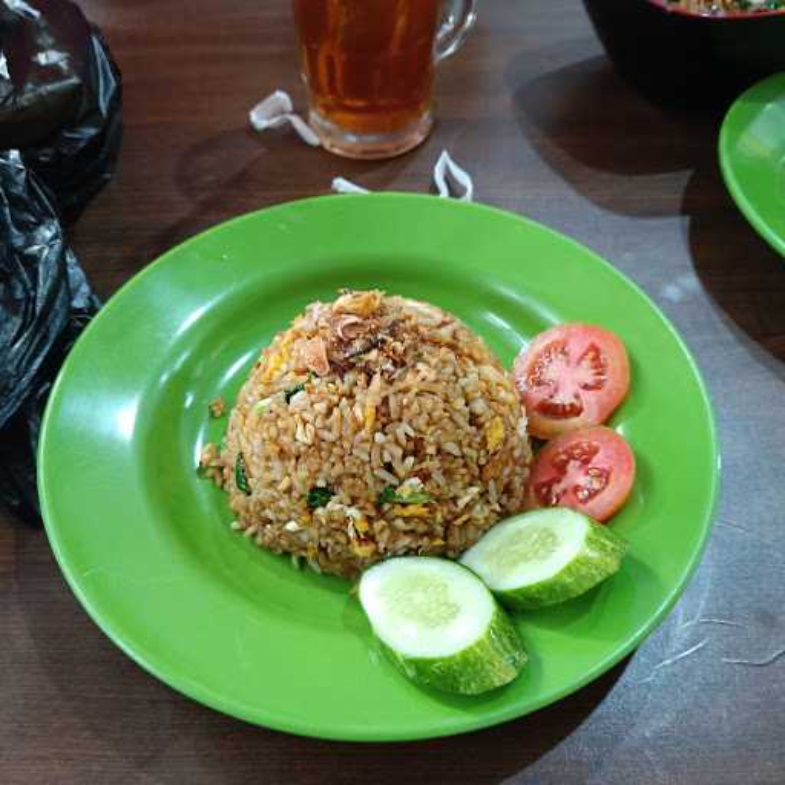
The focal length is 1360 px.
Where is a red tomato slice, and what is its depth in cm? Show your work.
Location: (571, 377)
Endpoints: (526, 413), (620, 341)
Apparent size = √((620 − 526)² + (413 − 341)²) = 118 px
Real size ≈ 4.6 cm
Distance from the camera = focal length × real size / apparent size = 1360 × 4.6 / 118 = 53.0 cm
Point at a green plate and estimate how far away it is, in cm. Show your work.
Location: (250, 591)
Endpoints: (43, 499), (710, 416)
Apparent size = √((710 − 43)² + (499 − 416)²) = 672 px
Real size ≈ 24.7 cm
Distance from the camera = focal length × real size / apparent size = 1360 × 24.7 / 672 = 50.0 cm
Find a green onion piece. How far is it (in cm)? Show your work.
Location: (403, 499)
Endpoints: (379, 495), (433, 499)
Apparent size = √((433 − 379)² + (499 − 495)²) = 54 px
Real size ≈ 1.9 cm
Distance from the camera = focal length × real size / apparent size = 1360 × 1.9 / 54 = 47.9 cm
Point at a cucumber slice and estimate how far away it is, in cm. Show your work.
Location: (440, 624)
Endpoints: (367, 571), (512, 678)
Apparent size = √((512 − 367)² + (678 − 571)²) = 180 px
Real size ≈ 5.8 cm
Distance from the camera = focal length × real size / apparent size = 1360 × 5.8 / 180 = 43.8 cm
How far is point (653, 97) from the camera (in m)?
0.699
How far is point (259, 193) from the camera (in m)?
0.658
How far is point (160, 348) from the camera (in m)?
0.539
